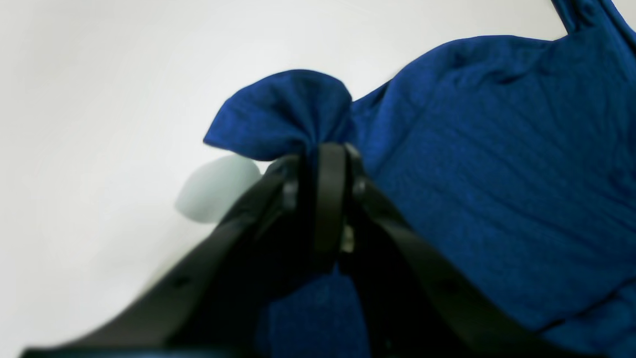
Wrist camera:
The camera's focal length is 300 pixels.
What's the distance from my viewpoint to the spot at (393,182), in centimeters? Answer: 20.1 centimeters.
i need the depth for the spot at (83,279)
Answer in centimeters. Answer: 15.3 centimeters.
The spot at (201,277) is how far from the camera, in centimeters? Answer: 6.3 centimeters.
Would you say the spot at (373,21) lies more than 16 centimeters from where the camera is? Answer: Yes.
Who's farther from the camera here, the spot at (99,39) or the spot at (4,169)? Answer: The spot at (99,39).
For this image, determine the depth of the spot at (114,40). Answer in centimeters. Answer: 19.2 centimeters.
